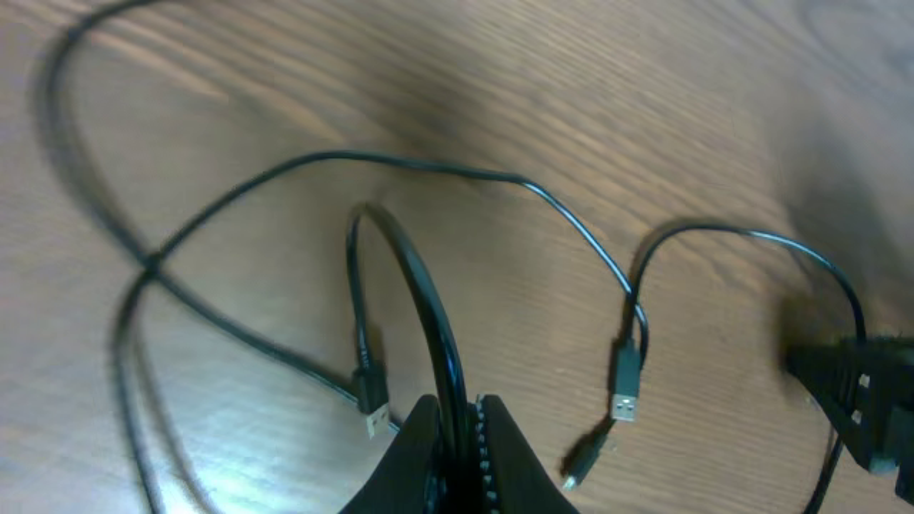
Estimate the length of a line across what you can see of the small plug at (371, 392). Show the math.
Real size ≈ 3.2 cm
Opposite edges: (367, 366), (378, 431)
Size in the image = √((378 - 367)² + (431 - 366)²) = 66 px
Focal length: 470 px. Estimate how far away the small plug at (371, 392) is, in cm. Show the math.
Depth = focal length · real size / size in the image = 470 · 3.2 / 66 = 22.8 cm
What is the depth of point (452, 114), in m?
0.265
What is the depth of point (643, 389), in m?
0.272
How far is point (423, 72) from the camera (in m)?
0.265
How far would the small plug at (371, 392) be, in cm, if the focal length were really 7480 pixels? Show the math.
Depth = focal length · real size / size in the image = 7480 · 3.2 / 66 = 362.7 cm
